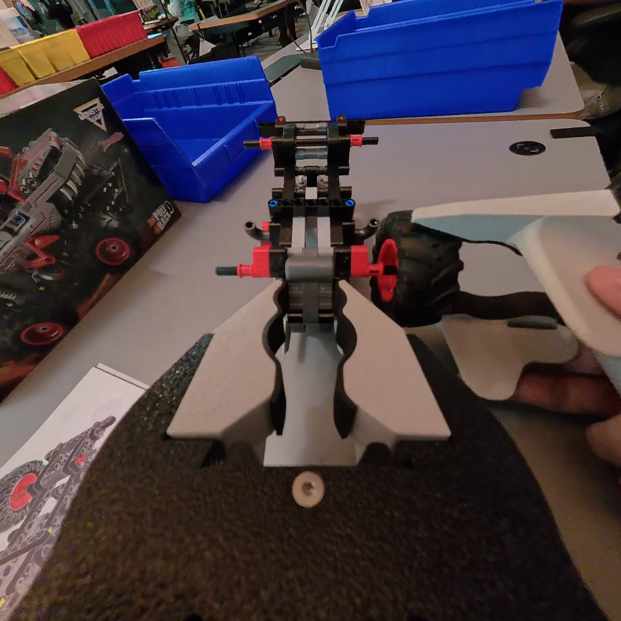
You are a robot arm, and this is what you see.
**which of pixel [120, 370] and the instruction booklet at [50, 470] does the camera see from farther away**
Pixel [120, 370].

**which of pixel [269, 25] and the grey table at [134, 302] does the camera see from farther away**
Pixel [269, 25].

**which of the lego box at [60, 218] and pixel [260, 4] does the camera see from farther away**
Pixel [260, 4].

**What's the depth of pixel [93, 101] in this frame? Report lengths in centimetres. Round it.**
Approximately 23 centimetres.

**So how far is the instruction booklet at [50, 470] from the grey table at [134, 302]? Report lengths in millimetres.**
Approximately 143 millimetres.

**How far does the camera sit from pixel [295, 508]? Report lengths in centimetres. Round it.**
Approximately 5 centimetres.

